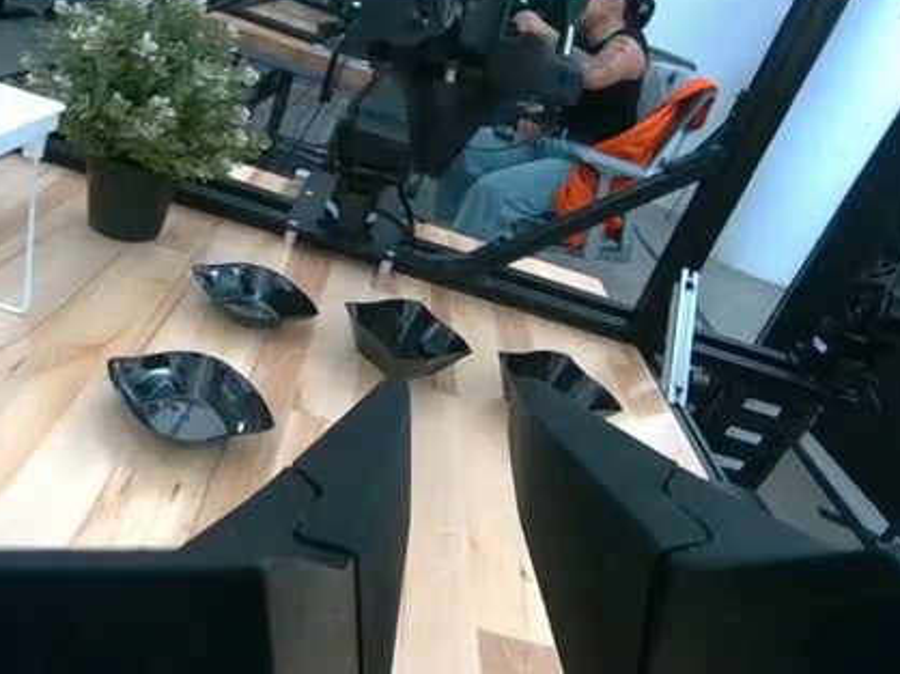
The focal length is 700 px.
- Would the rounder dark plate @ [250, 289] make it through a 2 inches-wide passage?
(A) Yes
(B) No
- B
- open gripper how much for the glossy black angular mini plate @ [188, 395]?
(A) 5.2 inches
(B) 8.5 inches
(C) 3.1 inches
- C
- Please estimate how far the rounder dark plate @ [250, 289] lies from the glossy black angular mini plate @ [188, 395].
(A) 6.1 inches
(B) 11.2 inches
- A
